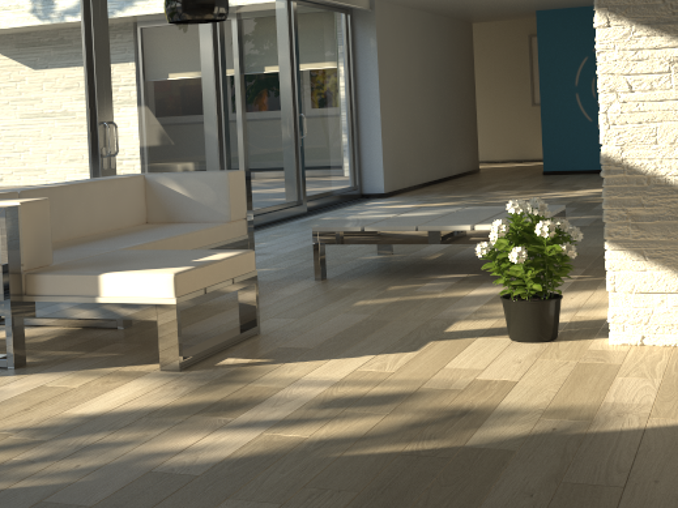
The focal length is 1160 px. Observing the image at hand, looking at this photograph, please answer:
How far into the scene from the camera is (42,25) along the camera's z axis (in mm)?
6818

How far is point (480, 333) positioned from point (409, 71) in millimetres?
9345

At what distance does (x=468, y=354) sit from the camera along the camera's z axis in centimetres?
451

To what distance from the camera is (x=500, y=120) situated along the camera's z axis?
64.6 feet

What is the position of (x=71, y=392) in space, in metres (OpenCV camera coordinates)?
(-0.95, 0.49, 4.10)

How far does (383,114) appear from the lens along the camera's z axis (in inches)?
508

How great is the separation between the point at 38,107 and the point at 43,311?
2579 millimetres

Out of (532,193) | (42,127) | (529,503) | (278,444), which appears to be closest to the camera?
(529,503)

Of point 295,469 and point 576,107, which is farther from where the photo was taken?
point 576,107

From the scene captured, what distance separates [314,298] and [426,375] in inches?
74.5

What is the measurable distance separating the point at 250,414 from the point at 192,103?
535 centimetres

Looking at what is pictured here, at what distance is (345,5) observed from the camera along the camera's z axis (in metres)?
11.9

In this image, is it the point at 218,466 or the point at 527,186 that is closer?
the point at 218,466

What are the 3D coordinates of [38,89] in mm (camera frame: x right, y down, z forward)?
(-1804, -983, 6790)

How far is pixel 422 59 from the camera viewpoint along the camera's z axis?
1447 cm

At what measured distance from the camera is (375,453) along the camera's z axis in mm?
3259

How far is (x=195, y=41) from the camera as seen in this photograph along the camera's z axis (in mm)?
8773

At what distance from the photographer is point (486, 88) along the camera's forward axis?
775 inches

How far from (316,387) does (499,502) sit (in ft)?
4.28

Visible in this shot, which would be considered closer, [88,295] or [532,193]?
[88,295]

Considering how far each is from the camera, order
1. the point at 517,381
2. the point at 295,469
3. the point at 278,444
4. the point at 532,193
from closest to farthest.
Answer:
the point at 295,469 → the point at 278,444 → the point at 517,381 → the point at 532,193

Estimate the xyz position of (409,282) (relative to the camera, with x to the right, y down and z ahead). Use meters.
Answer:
(0.38, 0.15, 6.44)

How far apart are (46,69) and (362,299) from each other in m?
2.50
